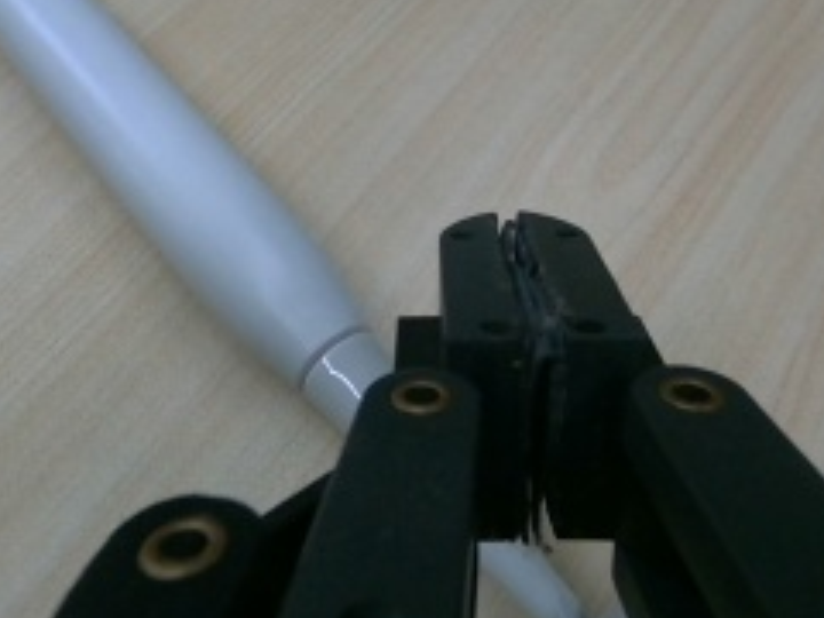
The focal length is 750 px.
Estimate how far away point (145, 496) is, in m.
0.13
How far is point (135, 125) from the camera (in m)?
0.16
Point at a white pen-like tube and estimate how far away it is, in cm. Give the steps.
Pixel: (152, 163)
Opposite edges: (127, 212), (219, 135)
Apparent size = √((219 − 127)² + (212 − 135)²) = 120 px
Actual size ≈ 2.5 cm
Distance from the camera = focal length × actual size ÷ apparent size = 750 × 2.5 ÷ 120 = 15.6 cm
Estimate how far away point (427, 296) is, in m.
0.15
